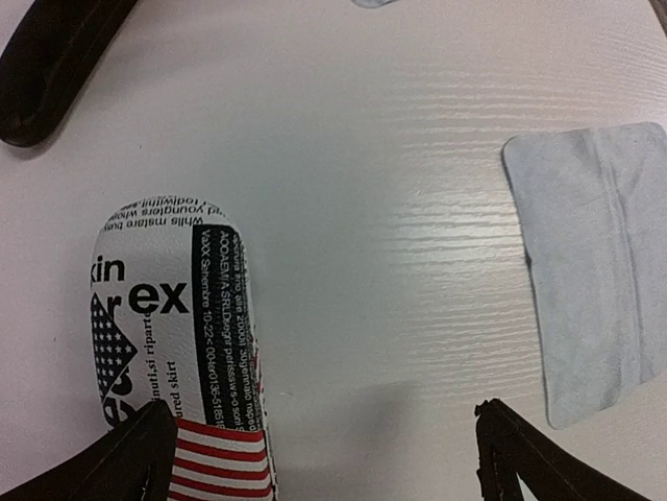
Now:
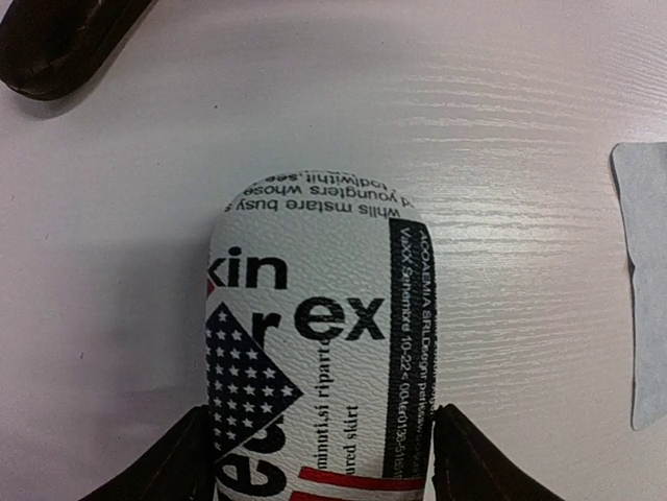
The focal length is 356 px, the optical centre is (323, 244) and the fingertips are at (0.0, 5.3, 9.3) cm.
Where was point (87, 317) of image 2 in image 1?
[57, 311]
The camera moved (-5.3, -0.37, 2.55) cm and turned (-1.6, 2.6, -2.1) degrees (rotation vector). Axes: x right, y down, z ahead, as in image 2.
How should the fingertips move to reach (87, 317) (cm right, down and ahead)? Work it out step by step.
Match in image 1: (57, 311)
Lens distortion: too large to triangulate
Estimated depth ≈ 11.5 cm
Right of the camera ≈ -9.2 cm
Down from the camera ≈ 2.8 cm
Offset = (right, down, depth) - fingertips = (-9.2, 2.8, 11.5) - (0.0, 5.3, 9.3) = (-9.2, -2.5, 2.2) cm
Would the fingertips close on that exact spot? no
